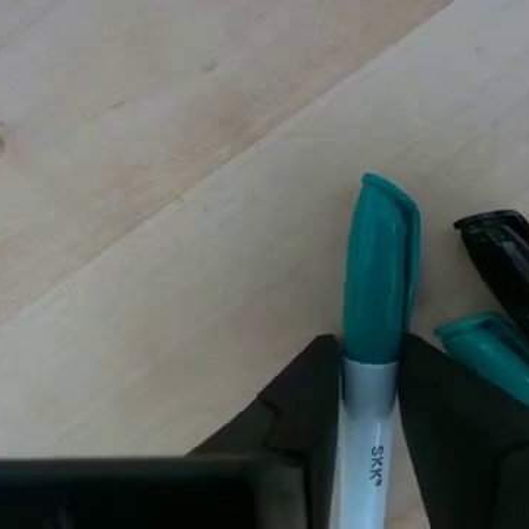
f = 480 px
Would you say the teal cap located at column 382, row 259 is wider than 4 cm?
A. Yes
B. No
B. No
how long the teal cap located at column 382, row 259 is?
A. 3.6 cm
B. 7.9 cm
A. 3.6 cm
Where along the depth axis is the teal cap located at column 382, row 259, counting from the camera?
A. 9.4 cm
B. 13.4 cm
A. 9.4 cm
